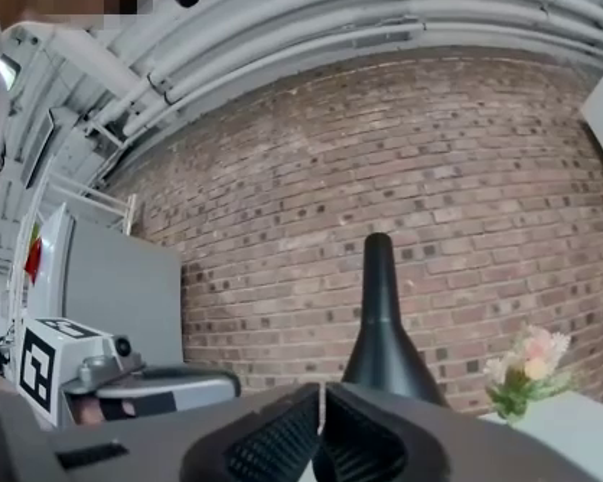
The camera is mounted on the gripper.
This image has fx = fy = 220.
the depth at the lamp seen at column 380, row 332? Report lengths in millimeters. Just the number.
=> 192
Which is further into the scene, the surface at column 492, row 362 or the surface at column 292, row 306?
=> surface at column 292, row 306
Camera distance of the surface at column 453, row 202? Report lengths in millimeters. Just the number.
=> 692
